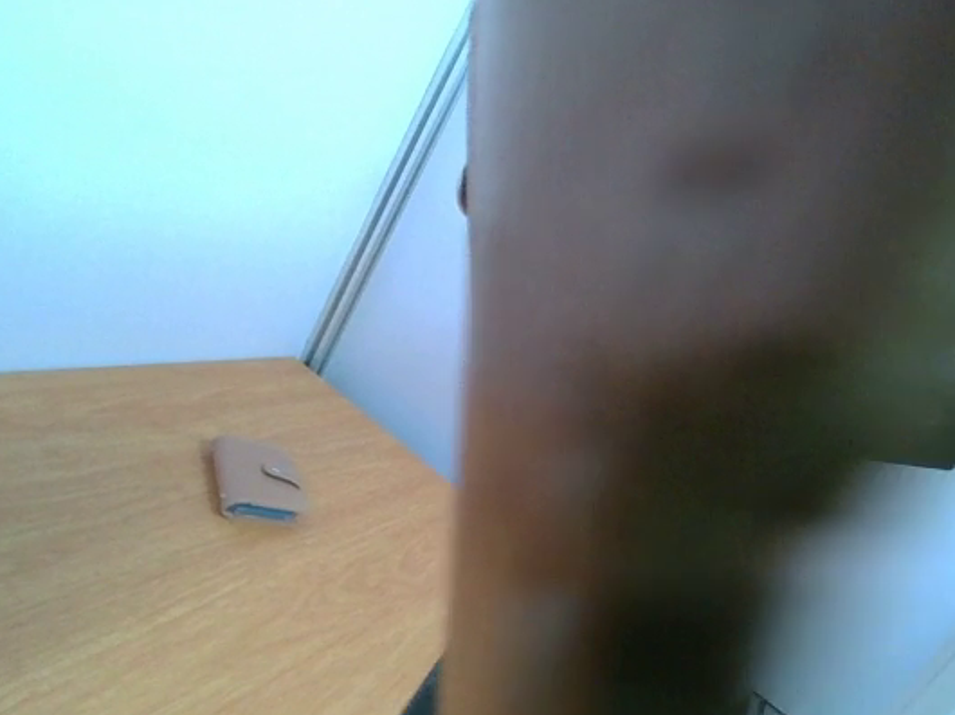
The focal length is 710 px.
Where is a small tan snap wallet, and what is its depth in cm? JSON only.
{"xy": [256, 481], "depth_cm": 65.8}
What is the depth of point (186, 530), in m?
0.59
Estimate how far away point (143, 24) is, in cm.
56.5
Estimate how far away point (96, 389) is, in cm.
68.3
